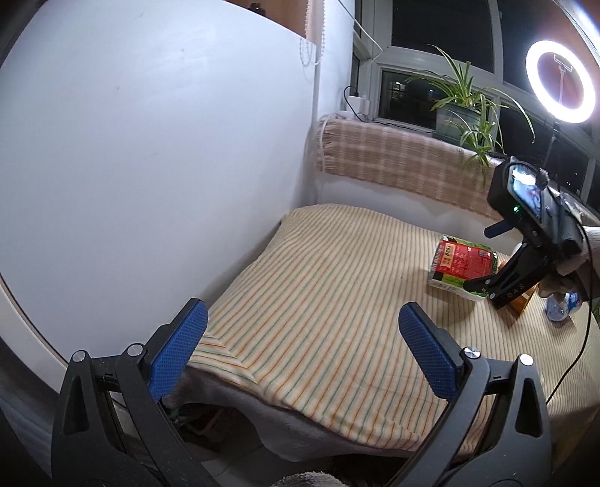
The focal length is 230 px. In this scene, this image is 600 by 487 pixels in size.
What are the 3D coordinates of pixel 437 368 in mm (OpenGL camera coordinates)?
(51, -49, -65)

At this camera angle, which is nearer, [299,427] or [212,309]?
[299,427]

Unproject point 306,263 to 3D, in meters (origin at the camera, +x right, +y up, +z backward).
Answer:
(0.009, -0.039, -0.339)

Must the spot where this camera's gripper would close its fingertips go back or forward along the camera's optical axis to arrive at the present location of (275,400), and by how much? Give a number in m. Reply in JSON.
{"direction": "forward", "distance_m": 0.035}

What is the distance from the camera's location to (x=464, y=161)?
1.303ft

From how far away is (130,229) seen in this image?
193 mm

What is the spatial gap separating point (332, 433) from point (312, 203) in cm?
54.1

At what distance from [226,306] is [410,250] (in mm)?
324

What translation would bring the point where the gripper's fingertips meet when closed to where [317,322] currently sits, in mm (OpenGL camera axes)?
(20, -63, -120)

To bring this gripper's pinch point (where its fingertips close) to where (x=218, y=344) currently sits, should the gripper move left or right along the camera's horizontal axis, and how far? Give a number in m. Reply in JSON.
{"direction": "left", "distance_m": 0.085}

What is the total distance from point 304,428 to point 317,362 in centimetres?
7.2

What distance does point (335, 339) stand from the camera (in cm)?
23.2

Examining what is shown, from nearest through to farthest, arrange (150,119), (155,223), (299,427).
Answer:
1. (299,427)
2. (150,119)
3. (155,223)

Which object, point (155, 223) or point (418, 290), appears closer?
point (155, 223)

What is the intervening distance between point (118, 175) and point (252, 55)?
258mm

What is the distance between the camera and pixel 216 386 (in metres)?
0.176

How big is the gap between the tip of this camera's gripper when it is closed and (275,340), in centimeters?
12.1

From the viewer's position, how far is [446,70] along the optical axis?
76.4cm

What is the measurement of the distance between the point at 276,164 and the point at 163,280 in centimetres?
29.4

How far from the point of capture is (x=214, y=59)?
8.26 inches

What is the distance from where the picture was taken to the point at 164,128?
0.194 meters

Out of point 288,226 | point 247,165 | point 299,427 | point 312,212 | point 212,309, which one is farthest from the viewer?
point 312,212

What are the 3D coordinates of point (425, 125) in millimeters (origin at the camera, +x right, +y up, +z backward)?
(685, 610, -1026)

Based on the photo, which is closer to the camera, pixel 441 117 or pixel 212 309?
pixel 212 309

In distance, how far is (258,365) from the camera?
19.5 centimetres

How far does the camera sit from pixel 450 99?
41.3cm

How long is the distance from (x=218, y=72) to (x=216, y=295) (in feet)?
1.112
